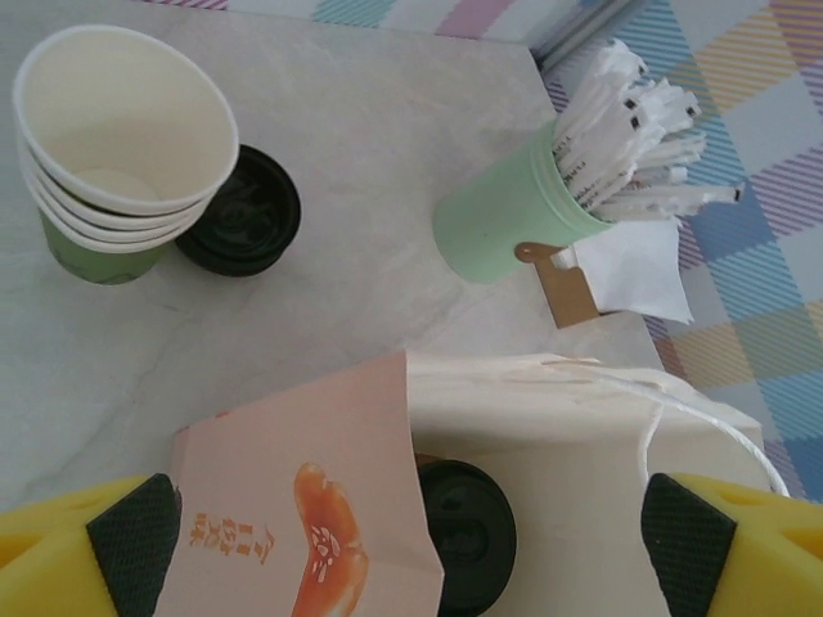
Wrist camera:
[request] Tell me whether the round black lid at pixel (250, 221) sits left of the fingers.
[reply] yes
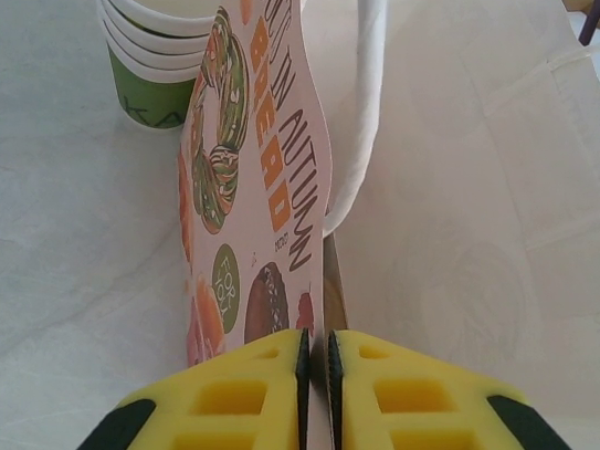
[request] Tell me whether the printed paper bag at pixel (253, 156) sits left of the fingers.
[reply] yes
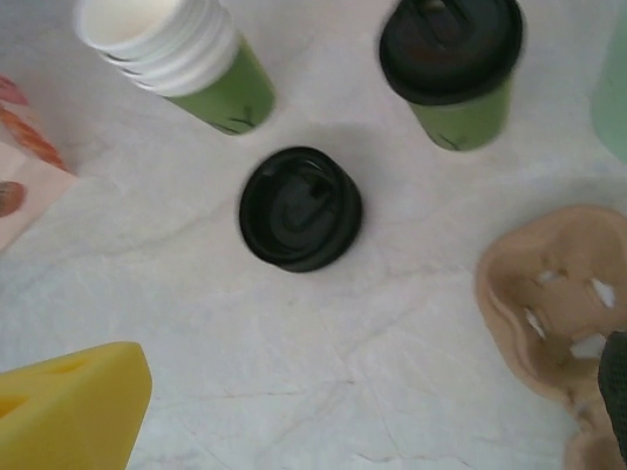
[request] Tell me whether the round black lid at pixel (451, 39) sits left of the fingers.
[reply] no
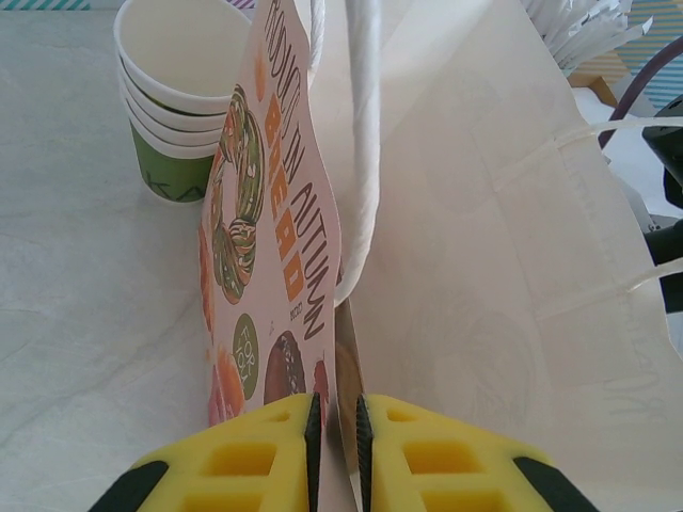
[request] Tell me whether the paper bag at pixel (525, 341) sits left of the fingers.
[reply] no
